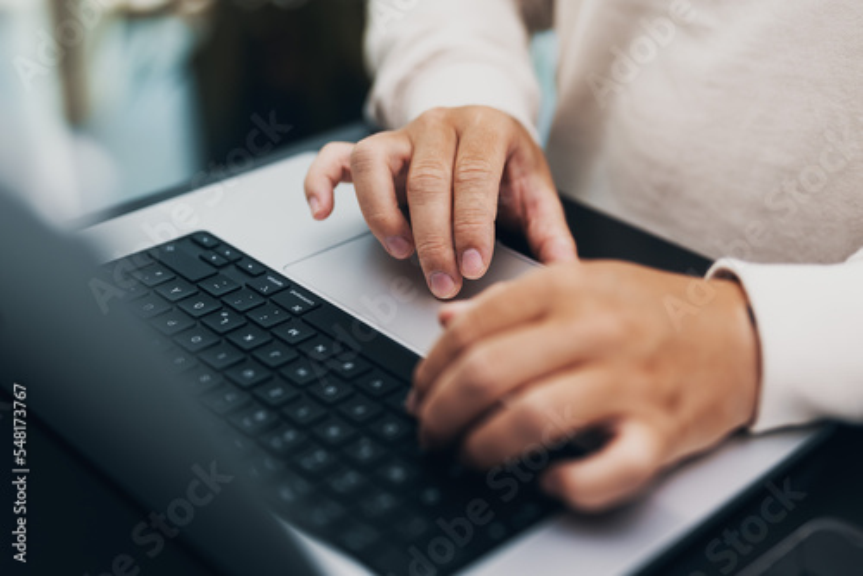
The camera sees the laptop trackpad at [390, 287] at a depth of 0.585 meters.
